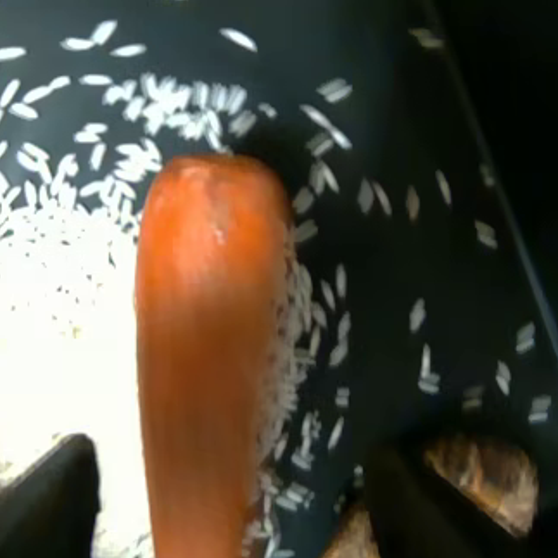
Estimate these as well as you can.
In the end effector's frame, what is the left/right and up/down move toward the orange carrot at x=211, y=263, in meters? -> left 0.003 and up 0.030
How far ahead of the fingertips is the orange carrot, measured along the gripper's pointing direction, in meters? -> 0.014
